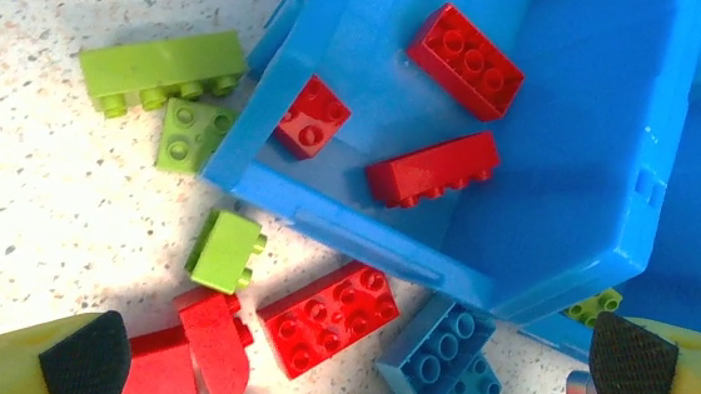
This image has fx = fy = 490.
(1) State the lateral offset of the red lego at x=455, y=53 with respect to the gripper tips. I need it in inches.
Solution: right 2.0 in
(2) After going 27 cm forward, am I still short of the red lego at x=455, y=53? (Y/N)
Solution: N
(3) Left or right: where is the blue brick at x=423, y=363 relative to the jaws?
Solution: right
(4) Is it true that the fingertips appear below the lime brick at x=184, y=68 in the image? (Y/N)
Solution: Y
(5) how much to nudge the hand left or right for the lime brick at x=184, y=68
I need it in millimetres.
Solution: left 74 mm
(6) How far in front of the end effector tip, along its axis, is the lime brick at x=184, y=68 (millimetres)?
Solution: 131 mm
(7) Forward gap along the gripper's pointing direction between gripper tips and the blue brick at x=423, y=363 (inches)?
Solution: 4.2 in
